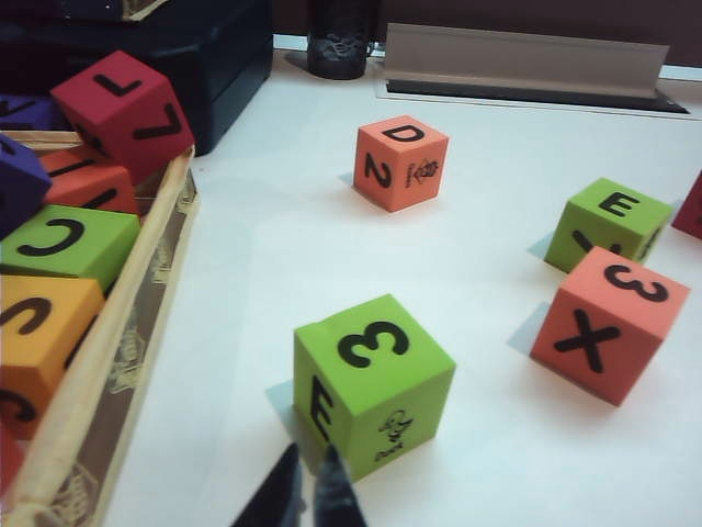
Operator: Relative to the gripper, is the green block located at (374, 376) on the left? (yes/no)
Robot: No.
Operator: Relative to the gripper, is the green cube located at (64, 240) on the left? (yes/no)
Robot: Yes.
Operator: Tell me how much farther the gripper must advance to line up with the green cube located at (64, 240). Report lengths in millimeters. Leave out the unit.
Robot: 153
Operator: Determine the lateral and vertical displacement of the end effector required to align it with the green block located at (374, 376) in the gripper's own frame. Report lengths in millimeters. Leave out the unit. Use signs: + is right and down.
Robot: 14, 54
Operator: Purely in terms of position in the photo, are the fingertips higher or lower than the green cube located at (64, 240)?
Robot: Lower.
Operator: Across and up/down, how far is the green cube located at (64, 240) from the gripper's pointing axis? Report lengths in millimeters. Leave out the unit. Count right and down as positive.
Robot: -136, 29
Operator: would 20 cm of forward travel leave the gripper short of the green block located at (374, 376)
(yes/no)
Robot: No.
